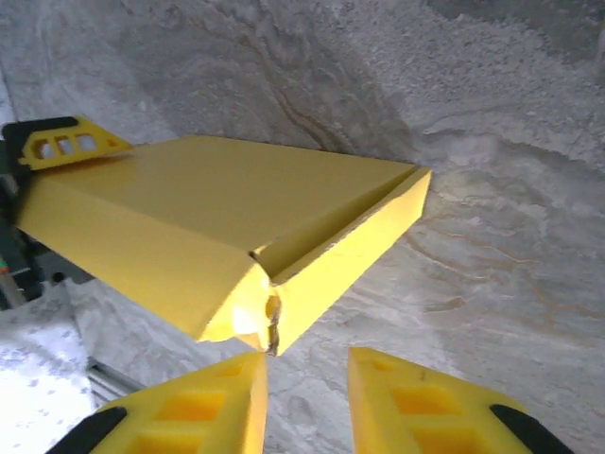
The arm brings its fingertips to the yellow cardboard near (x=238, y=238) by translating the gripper 2.2 cm to the left, 1.8 cm up and 3.6 cm forward.
